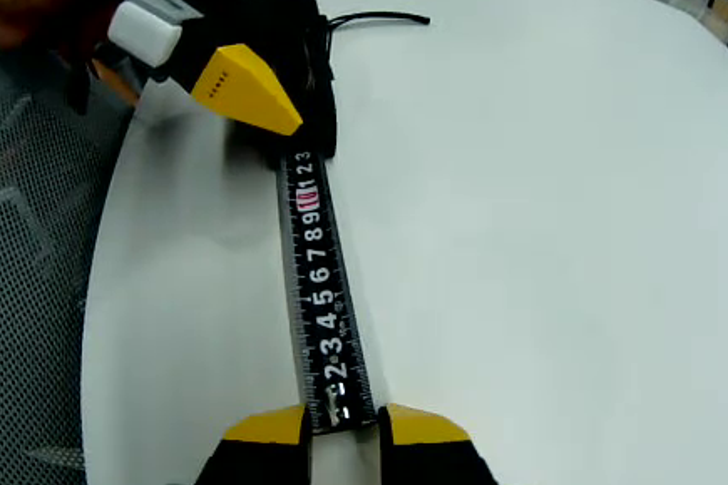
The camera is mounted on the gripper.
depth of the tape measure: 11.5 cm
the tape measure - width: 2.4 cm
